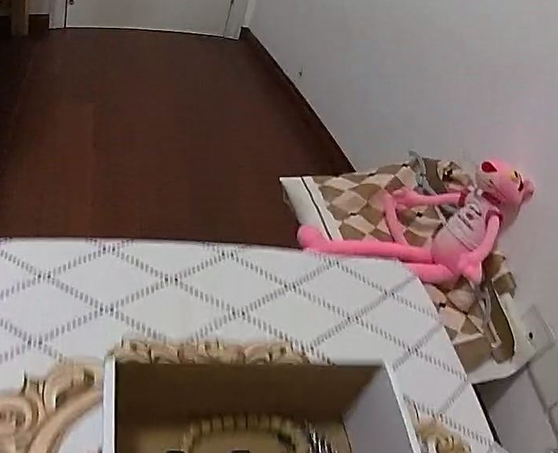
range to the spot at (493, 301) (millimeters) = 866
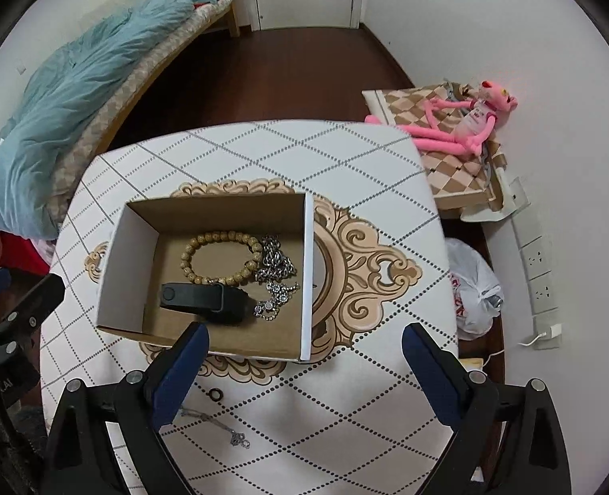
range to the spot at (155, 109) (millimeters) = 1052
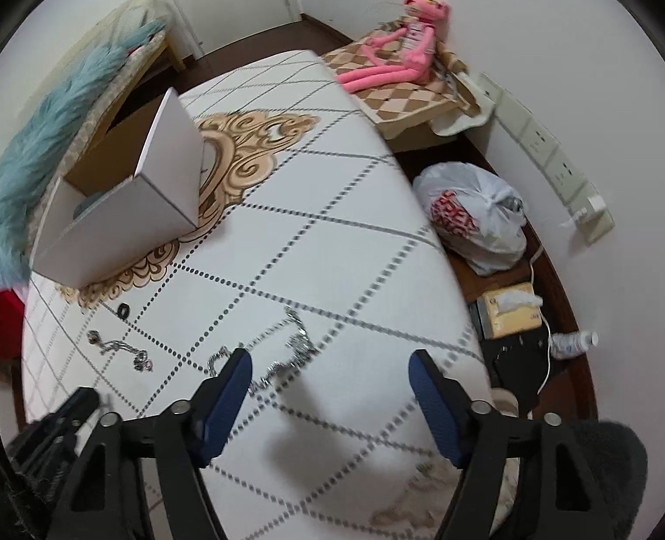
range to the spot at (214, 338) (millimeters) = 150
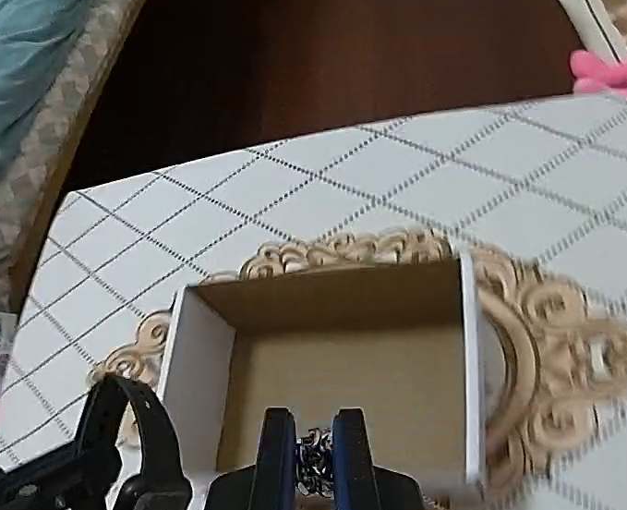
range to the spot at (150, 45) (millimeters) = 1594
